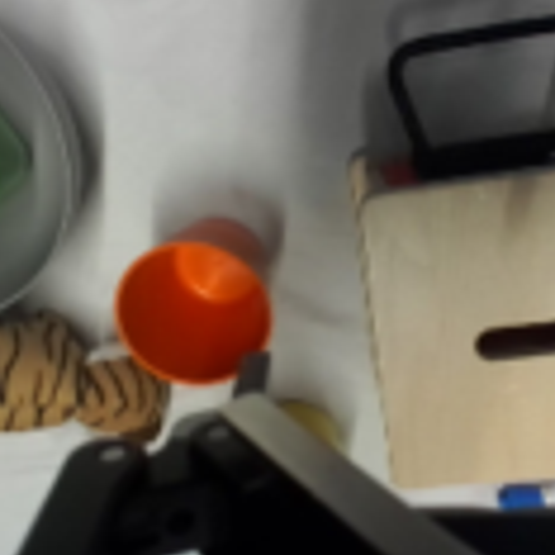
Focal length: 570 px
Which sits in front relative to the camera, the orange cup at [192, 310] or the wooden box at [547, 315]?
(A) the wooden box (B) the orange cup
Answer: A
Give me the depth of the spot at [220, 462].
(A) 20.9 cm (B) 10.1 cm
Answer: B
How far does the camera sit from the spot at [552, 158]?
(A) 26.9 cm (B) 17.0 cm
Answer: A
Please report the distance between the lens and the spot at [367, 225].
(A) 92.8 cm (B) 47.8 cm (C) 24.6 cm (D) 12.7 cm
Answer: C
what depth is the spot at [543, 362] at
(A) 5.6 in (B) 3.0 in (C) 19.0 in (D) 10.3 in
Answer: D
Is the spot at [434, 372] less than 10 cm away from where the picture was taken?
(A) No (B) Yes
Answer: A
